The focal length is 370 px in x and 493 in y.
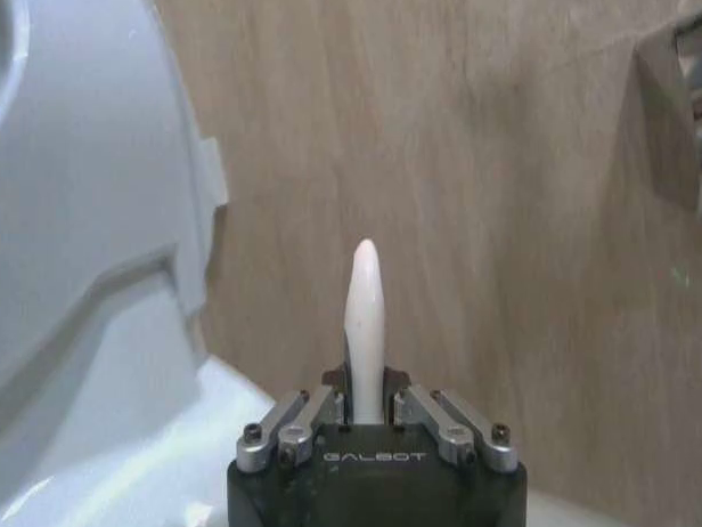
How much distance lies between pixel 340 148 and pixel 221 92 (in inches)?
7.51

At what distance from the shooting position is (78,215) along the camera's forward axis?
8.45 inches

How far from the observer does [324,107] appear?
47.6 centimetres

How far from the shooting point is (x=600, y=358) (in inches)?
16.10

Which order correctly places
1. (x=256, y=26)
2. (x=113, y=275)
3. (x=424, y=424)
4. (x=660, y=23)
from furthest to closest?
1. (x=256, y=26)
2. (x=660, y=23)
3. (x=113, y=275)
4. (x=424, y=424)

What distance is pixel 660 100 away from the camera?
14.22 inches

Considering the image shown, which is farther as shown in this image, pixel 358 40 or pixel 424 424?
pixel 358 40

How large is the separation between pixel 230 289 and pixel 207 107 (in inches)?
7.99

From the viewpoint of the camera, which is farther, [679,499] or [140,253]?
[679,499]

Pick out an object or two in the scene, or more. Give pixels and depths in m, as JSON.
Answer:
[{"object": "handle", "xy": [366, 307], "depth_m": 0.186}, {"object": "lid", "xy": [74, 160], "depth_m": 0.208}]

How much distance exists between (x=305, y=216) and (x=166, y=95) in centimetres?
26.7

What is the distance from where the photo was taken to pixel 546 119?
0.40 m

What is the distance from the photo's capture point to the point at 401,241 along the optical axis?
46.4cm

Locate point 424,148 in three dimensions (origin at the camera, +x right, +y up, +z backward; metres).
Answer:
(0.087, 0.103, -0.442)

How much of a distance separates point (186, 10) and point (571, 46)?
1.646 feet

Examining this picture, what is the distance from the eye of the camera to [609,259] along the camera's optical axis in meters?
0.39

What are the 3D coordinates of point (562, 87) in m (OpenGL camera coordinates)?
(0.224, 0.140, -0.387)

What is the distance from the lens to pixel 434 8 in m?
0.42
